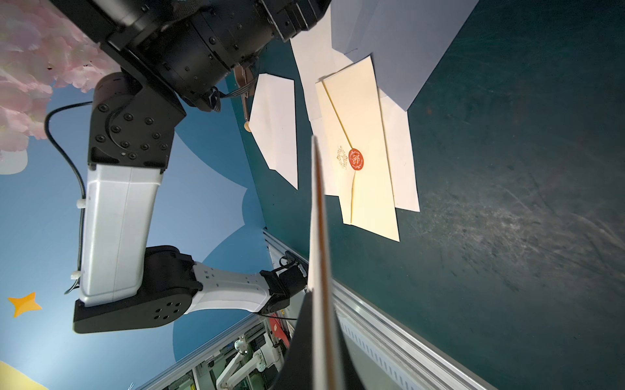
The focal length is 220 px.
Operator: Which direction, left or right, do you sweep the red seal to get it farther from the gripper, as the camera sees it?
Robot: right
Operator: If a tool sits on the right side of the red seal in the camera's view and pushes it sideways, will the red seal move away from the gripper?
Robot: no
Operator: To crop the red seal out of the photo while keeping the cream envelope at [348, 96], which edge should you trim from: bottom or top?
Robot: bottom
